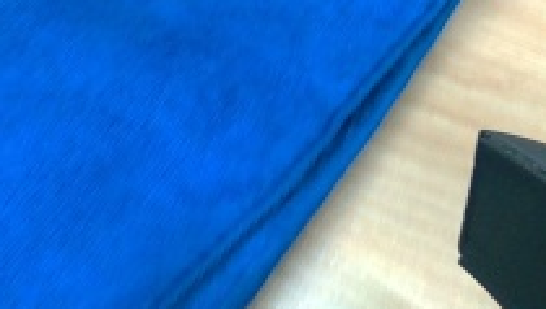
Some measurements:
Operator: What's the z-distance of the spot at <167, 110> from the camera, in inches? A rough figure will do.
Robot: The z-distance from the camera to the spot at <167, 110> is 6 inches.
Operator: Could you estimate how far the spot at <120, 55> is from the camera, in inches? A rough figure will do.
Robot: The spot at <120, 55> is at a depth of 6 inches.
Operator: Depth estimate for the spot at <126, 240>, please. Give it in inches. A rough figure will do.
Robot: The distance between the camera and the spot at <126, 240> comes out to 5 inches.
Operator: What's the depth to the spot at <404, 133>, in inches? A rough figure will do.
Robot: The range from the camera to the spot at <404, 133> is 6 inches.
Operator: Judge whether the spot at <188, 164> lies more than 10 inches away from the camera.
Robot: no
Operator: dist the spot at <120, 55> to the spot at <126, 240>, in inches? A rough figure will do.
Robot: distance from the spot at <120, 55> to the spot at <126, 240> is roughly 2 inches
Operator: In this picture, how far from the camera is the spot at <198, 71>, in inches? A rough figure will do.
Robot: In this image, the depth of the spot at <198, 71> is roughly 6 inches.
